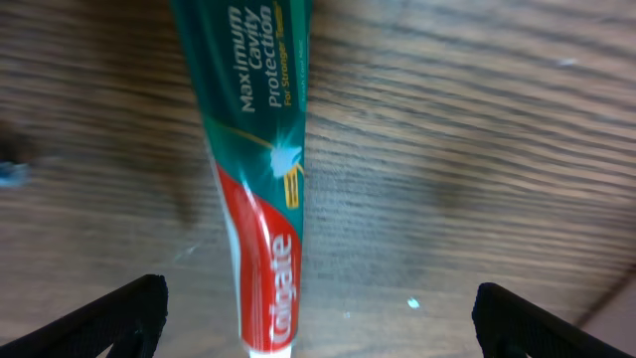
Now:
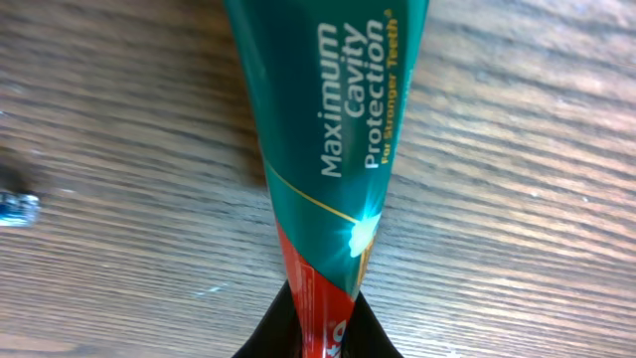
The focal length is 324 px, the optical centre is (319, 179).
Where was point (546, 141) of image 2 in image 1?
[449, 84]
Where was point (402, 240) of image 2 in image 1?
[351, 185]
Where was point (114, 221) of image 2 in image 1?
[97, 186]
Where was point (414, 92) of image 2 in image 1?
[338, 49]
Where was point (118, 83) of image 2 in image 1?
[98, 53]
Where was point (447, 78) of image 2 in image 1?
[363, 34]
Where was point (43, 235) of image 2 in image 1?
[30, 205]
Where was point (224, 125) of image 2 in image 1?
[188, 86]
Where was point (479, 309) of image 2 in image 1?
[427, 250]
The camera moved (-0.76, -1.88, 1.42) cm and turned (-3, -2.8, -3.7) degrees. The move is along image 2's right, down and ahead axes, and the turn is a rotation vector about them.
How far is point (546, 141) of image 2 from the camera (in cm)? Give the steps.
In image 1: (449, 84)
Lens distortion: small
Corrected for the turn = (449, 84) rotated by (3, 2.8, 3.7) degrees = (477, 72)
Disparity in x = 477 − 546 = -69 px
Pixels from centre = 477 − 319 = 158 px
Depth = (focal length × move right − pixels from centre × move ahead) ÷ disparity = (324 × (-0.76) − 158 × 1.42) ÷ (-69) = (-246.24 − 224.36) ÷ (-69) = -470.6 ÷ (-69) = 6.8 cm
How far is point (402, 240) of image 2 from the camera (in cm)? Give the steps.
In image 1: (351, 185)
Lens distortion: small
Corrected for the turn = (351, 185) rotated by (3, 2.8, 3.7) degrees = (367, 171)
Disparity in y = 171 − 240 = -69 px
Pixels from centre = 171 − 179 = -8 px
Depth = (focal length × move down − pixels from centre × move ahead) ÷ disparity = (324 × (-1.88) − (-8) × 1.42) ÷ (-69) = (-609.12 − (-11.36)) ÷ (-69) = -597.76 ÷ (-69) = 8.7 cm
